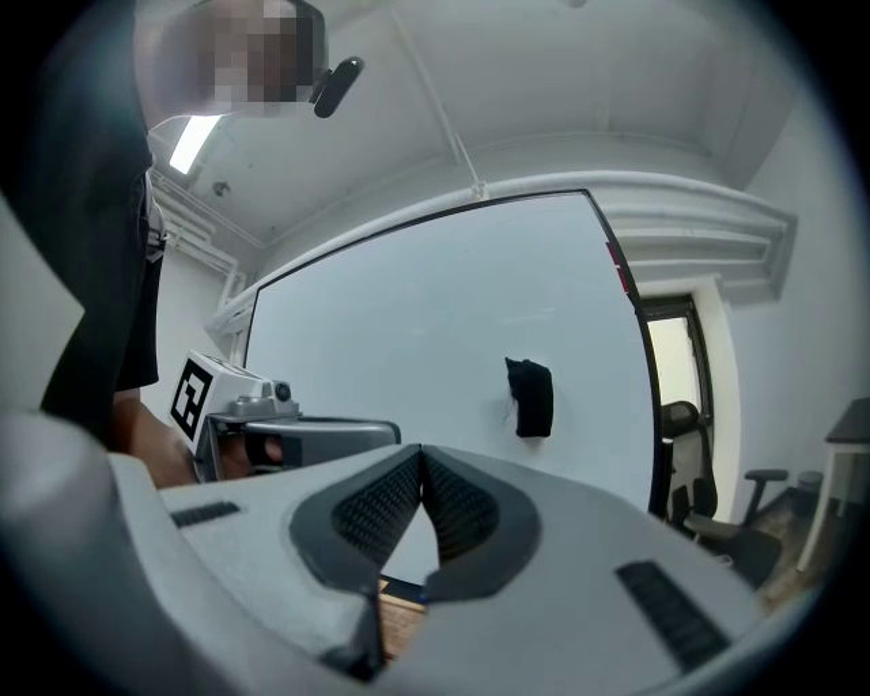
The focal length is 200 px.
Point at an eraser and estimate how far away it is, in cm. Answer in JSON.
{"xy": [529, 396], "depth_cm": 31.9}
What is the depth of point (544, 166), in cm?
120.0
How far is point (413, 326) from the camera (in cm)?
45.0
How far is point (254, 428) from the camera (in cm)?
10.9
